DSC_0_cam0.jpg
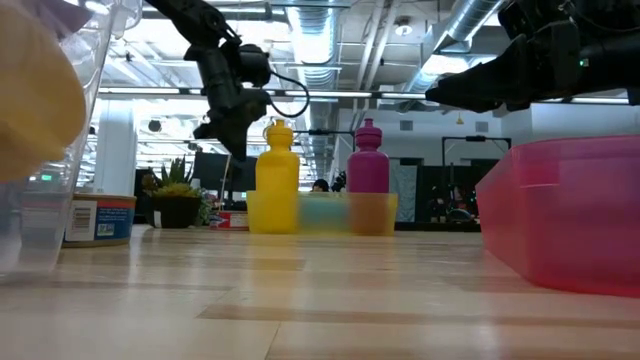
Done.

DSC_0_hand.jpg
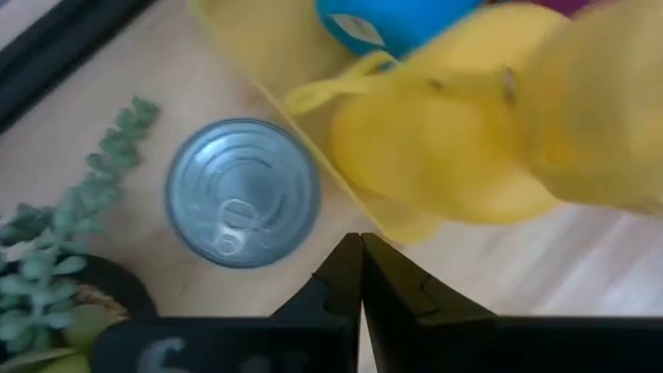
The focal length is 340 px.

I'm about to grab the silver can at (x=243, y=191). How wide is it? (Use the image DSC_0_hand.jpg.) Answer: About 84mm, judging by the image.
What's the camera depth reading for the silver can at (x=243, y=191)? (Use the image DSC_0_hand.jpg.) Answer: It's 189mm away.
